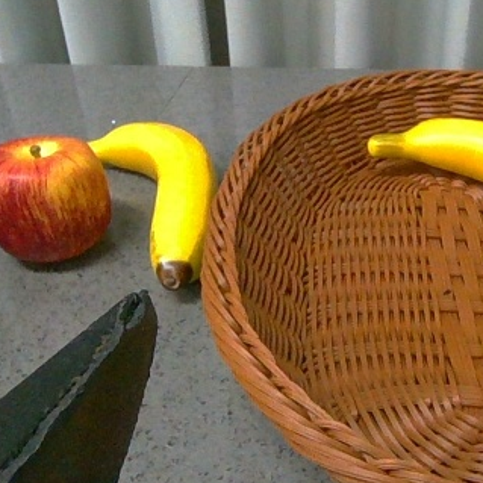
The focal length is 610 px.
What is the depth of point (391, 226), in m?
0.369
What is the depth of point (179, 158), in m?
0.392
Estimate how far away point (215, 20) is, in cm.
64.2
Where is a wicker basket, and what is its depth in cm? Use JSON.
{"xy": [373, 320], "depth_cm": 30.2}
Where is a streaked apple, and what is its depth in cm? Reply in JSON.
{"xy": [40, 185], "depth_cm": 32.6}
